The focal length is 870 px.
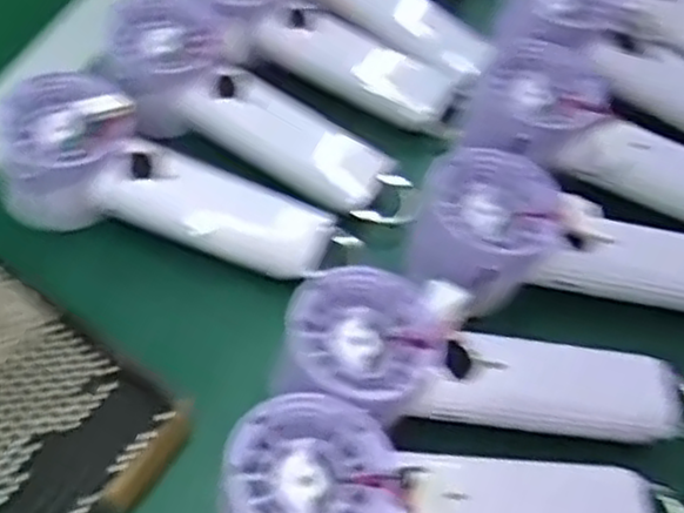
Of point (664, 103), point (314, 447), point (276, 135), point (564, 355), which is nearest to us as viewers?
point (314, 447)

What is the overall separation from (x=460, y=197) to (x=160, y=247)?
154 mm

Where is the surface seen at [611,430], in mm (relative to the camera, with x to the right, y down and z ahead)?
(119, 76, 403)

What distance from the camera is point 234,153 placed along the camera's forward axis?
0.474m

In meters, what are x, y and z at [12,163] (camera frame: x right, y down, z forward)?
(-0.164, -0.046, 0.416)

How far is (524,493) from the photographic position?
0.372 metres

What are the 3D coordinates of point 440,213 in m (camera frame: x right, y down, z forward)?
(0.046, -0.021, 0.419)

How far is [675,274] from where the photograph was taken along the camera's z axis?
439 millimetres

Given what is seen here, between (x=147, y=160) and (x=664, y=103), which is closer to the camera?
(x=147, y=160)

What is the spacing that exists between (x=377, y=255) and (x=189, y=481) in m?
0.152

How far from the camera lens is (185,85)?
460 mm

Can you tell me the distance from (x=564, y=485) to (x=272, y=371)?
0.460ft

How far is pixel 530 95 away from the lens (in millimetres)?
473

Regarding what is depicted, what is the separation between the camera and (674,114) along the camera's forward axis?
0.521 m

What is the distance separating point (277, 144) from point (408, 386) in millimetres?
167

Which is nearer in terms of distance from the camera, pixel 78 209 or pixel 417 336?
pixel 417 336

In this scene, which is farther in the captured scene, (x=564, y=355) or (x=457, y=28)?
(x=457, y=28)

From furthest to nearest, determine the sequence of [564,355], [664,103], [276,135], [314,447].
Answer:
[664,103]
[276,135]
[564,355]
[314,447]

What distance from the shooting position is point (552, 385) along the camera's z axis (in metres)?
0.399

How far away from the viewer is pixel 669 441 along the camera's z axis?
0.410 meters

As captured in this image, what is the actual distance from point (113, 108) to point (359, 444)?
0.207 meters

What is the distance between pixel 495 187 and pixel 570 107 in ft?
0.250

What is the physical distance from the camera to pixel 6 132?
42.2 cm
